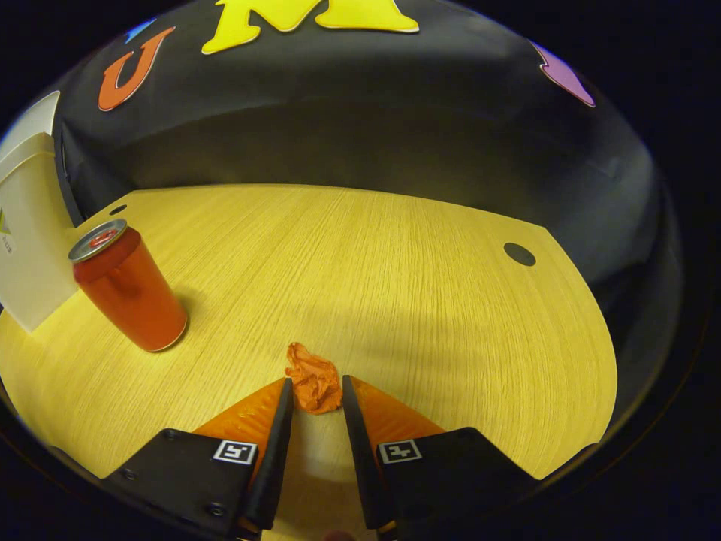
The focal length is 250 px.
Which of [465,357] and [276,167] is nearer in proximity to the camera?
[465,357]

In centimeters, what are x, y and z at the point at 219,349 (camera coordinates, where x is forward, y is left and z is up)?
(14.8, 10.3, -6.7)

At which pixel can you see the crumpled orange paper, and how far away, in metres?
(313, 385), 0.128 metres

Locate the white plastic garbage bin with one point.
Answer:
(19,240)

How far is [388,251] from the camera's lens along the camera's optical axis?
26.4cm

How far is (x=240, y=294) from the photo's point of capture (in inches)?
7.60

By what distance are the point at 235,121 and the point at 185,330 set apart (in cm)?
37.4

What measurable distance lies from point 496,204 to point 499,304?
0.872ft

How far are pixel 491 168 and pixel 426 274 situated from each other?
26.2 centimetres

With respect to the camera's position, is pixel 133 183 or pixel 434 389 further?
pixel 133 183

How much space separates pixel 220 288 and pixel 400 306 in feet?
0.543

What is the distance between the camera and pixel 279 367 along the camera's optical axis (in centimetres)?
14.5

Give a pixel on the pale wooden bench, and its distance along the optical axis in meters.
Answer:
[379,248], 0.268 meters

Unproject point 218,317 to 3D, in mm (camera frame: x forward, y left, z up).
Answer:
(171, 116, -44)

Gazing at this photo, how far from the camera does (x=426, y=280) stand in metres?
0.232

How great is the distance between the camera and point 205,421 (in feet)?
0.331

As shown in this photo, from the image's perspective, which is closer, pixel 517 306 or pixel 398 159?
pixel 517 306

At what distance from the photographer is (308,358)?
14.8cm

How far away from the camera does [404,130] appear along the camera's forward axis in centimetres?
29.9

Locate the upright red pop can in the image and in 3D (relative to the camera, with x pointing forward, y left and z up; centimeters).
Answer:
(128,289), at (9.2, 13.7, -1.2)

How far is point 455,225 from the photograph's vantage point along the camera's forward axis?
331mm
